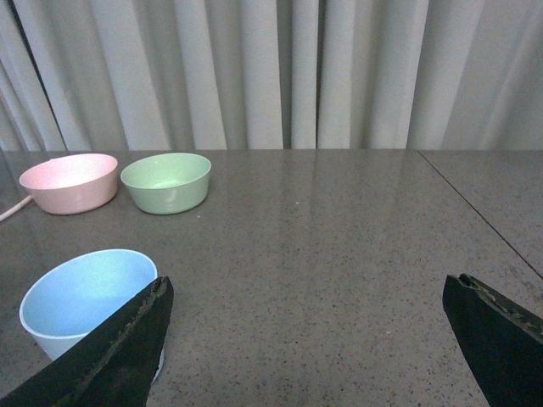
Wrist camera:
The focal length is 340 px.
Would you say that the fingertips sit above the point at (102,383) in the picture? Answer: Yes
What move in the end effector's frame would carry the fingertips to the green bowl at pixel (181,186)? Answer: Left 12.0 centimetres, down 11.7 centimetres, forward 29.7 centimetres
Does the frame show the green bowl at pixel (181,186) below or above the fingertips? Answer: Above
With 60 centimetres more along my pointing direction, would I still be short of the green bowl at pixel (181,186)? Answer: No
